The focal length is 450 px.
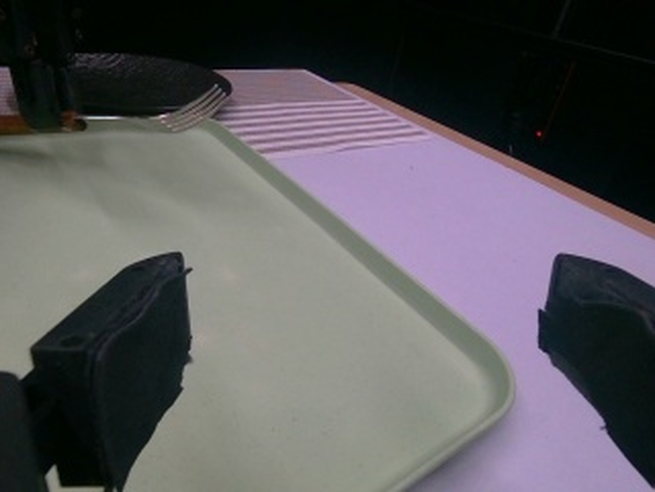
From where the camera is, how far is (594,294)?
0.081m

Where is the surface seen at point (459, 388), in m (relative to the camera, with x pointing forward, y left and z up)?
(0.204, -0.061, -0.065)

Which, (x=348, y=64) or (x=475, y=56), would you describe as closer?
(x=348, y=64)

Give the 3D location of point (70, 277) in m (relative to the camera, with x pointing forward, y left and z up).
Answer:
(0.226, 0.131, -0.016)

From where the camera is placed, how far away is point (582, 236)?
1.188 feet

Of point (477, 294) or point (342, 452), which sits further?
point (477, 294)

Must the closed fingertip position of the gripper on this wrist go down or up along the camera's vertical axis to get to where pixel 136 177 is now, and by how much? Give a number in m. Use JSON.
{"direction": "up", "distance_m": 0.059}

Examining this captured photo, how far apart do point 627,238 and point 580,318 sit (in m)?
0.354

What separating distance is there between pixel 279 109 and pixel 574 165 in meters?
1.496

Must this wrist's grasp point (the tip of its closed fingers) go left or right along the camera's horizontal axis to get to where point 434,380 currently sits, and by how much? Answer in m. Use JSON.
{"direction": "right", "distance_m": 0.041}

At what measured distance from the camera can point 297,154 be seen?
16.38 inches

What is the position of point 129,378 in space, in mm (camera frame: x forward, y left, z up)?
(69, 31, -21)

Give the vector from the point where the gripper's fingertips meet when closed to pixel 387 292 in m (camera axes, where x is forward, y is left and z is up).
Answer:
(0.141, -0.026, -0.018)

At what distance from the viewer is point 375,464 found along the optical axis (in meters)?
0.167

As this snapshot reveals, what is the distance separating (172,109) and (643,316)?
16.66 inches

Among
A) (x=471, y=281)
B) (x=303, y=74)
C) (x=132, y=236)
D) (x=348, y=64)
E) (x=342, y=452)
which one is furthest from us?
(x=348, y=64)

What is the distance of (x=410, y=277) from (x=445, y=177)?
0.675 feet

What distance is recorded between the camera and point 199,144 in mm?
389

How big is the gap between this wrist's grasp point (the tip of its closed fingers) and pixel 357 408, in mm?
95

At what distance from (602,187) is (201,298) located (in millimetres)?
1699

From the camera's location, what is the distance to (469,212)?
0.370 metres

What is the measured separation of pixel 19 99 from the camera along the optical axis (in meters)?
0.294

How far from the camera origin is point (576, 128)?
1.633m

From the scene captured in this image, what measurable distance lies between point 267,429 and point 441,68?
1759 millimetres

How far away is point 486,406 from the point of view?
7.68 inches

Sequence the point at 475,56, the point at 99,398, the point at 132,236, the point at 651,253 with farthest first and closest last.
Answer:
the point at 475,56 → the point at 651,253 → the point at 132,236 → the point at 99,398
